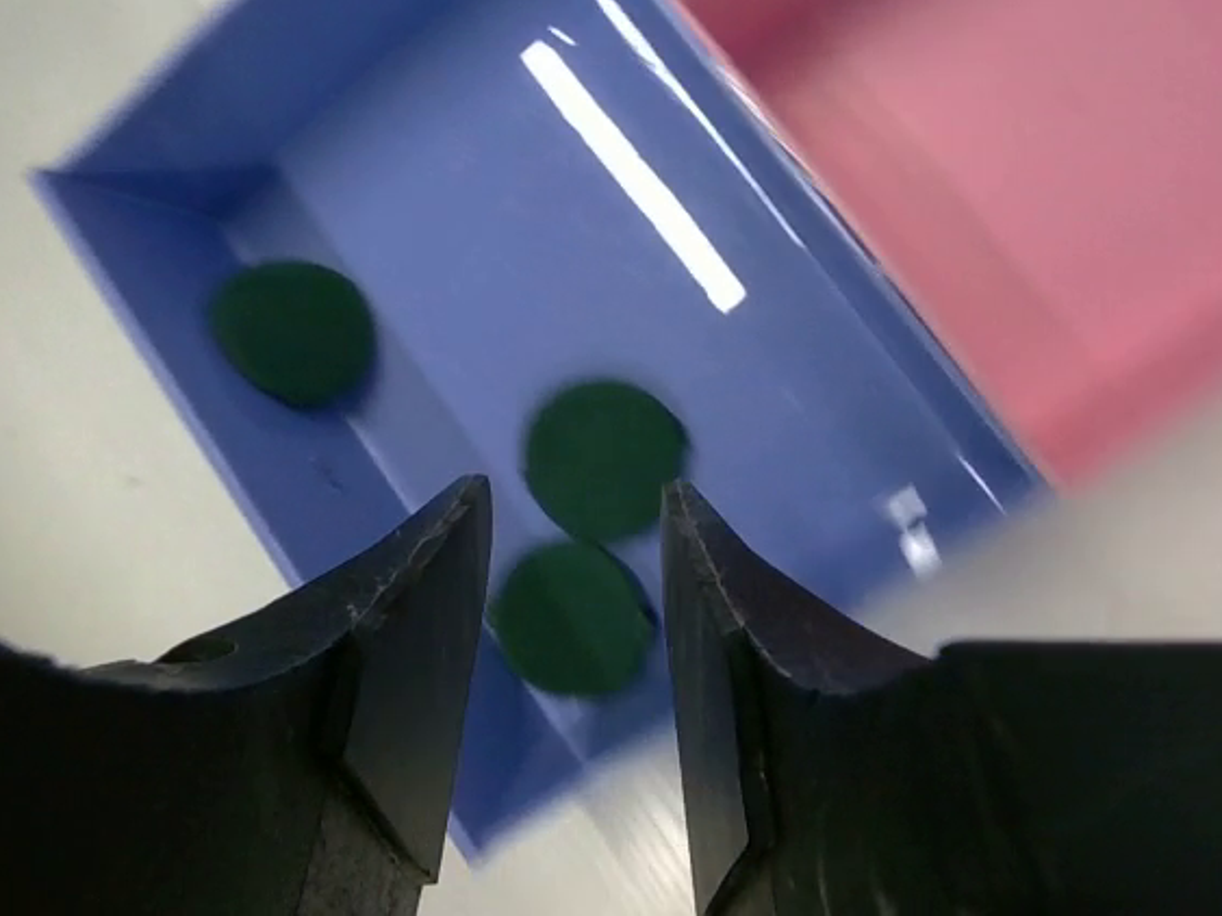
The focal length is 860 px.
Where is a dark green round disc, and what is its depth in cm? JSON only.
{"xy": [289, 320], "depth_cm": 27.3}
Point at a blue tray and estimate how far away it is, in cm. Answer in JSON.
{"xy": [452, 107], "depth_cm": 28.4}
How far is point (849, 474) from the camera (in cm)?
25.8
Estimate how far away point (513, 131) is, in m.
0.280
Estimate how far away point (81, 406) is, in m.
0.323
